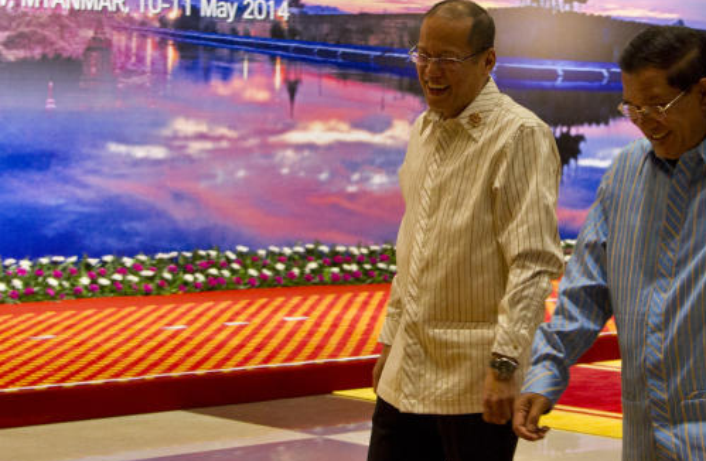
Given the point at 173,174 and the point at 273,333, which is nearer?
the point at 273,333

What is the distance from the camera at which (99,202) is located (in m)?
11.7

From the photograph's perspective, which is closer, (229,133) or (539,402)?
(539,402)

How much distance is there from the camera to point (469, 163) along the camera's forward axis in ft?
10.8

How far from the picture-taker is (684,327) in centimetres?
261

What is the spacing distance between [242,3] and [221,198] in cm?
153

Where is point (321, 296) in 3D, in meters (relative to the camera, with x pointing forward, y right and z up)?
(11.53, -0.23, -0.48)

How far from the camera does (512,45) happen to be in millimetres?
14574

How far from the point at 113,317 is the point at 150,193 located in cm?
209

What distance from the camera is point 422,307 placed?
10.8 ft

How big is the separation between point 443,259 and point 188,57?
29.8ft

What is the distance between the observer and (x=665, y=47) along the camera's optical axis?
2.59 m

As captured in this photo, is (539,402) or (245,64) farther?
(245,64)

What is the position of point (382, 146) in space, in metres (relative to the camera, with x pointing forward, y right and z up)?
(13.30, 0.25, 0.70)

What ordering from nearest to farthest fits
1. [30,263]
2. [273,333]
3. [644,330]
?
[644,330] → [273,333] → [30,263]

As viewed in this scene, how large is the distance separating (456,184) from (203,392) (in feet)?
14.7

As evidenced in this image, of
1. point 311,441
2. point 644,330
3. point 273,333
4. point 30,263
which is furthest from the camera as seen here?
point 30,263

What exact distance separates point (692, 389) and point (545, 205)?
0.70 meters

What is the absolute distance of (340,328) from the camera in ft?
31.1

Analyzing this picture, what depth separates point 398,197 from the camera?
13.4m

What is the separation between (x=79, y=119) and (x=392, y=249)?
2898 millimetres

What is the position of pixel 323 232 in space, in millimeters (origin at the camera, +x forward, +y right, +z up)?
(12889, -240, -18)

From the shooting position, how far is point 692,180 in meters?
2.66
